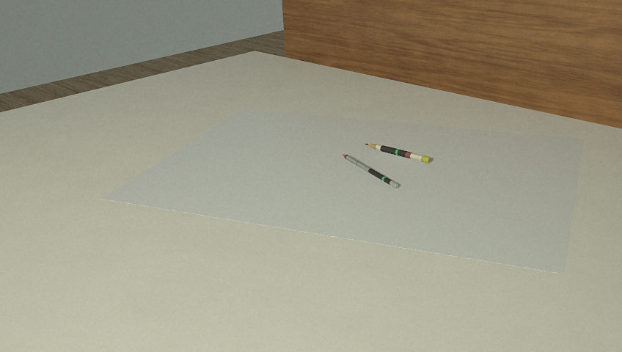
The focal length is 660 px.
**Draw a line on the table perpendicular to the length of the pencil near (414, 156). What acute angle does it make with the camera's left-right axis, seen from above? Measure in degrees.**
About 47°

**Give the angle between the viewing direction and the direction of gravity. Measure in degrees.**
About 67°

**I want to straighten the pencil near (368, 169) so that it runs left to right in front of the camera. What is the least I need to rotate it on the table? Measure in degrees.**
About 61°

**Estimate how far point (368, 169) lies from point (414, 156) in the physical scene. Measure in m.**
About 0.08 meters

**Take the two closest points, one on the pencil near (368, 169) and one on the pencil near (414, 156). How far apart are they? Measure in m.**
About 0.05 meters

